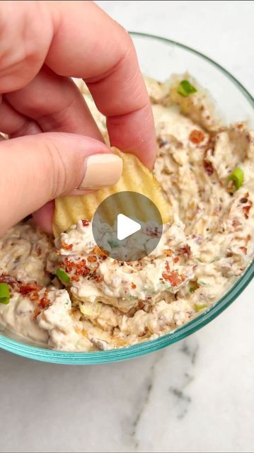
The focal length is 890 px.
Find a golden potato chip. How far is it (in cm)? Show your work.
Position in the image: (125, 182)
Edges: (54, 216), (158, 182)
Size in the image = √((158 − 54)² + (216 − 182)²) = 109 px
Real size ≈ 4.1 cm
Distance from the camera = focal length × real size ÷ size in the image = 890 × 4.1 ÷ 109 = 33.5 cm
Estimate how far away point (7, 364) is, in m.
0.357
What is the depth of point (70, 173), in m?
0.297
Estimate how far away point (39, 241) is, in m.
0.341
